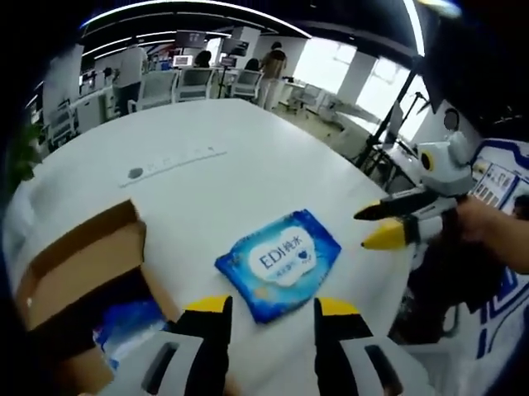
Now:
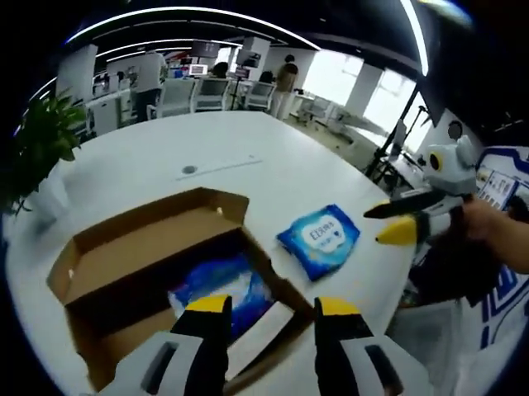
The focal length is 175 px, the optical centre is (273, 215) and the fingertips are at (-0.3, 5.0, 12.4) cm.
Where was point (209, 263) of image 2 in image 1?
[122, 305]
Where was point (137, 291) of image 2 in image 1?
[70, 327]
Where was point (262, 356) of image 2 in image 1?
out of view
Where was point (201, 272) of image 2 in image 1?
[115, 315]
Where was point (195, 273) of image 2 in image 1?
[110, 315]
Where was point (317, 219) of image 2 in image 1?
[277, 233]
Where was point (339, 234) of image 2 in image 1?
[307, 256]
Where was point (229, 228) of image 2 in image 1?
[130, 266]
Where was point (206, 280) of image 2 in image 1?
[120, 323]
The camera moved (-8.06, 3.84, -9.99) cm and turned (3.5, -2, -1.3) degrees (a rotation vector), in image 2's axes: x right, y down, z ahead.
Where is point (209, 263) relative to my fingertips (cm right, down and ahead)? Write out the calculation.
Match in image 1: (122, 305)
Lens distortion: too large to triangulate
Depth by eye ≈ 21.4 cm
Right of the camera ≈ -8.4 cm
Down from the camera ≈ 6.3 cm
Offset = (right, down, depth) - fingertips = (-8.4, 6.3, 21.4) - (-0.3, 5.0, 12.4) = (-8.1, 1.3, 9.0) cm
Is that point where the fingertips would close? no
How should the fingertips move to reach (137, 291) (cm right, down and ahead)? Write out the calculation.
Match in image 1: (70, 327)
Lens distortion: too large to triangulate
Depth by eye ≈ 15.8 cm
Right of the camera ≈ -17.5 cm
Down from the camera ≈ 9.8 cm
Offset = (right, down, depth) - fingertips = (-17.5, 9.8, 15.8) - (-0.3, 5.0, 12.4) = (-17.2, 4.8, 3.4) cm
Is that point where the fingertips would close? no
